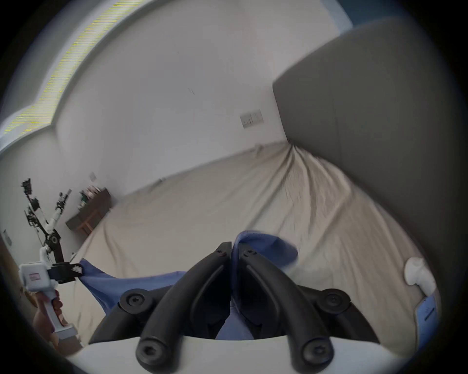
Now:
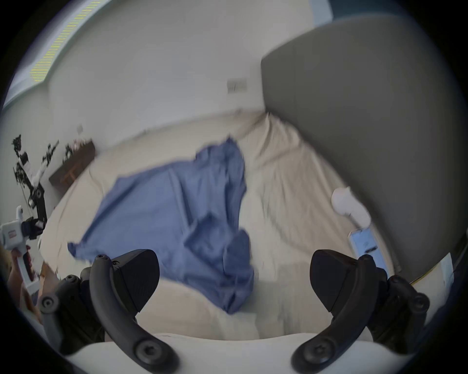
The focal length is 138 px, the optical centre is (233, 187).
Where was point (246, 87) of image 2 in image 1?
[262, 119]
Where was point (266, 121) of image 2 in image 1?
[297, 158]
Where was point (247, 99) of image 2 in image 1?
[266, 132]
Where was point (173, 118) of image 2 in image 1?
[188, 165]
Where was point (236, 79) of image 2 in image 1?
[249, 111]
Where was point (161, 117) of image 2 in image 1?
[174, 165]
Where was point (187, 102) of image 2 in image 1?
[200, 145]
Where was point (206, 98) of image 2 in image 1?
[221, 138]
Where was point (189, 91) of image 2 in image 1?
[201, 133]
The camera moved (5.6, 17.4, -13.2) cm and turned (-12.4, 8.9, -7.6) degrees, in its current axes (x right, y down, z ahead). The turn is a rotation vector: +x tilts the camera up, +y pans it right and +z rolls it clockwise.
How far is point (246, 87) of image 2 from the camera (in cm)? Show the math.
In image 1: (262, 119)
Lens distortion: too large to triangulate
Depth by eye ≈ 109.5 cm
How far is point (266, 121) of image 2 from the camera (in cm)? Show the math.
In image 1: (297, 158)
Lens distortion: too large to triangulate
Depth by eye ≈ 88.7 cm
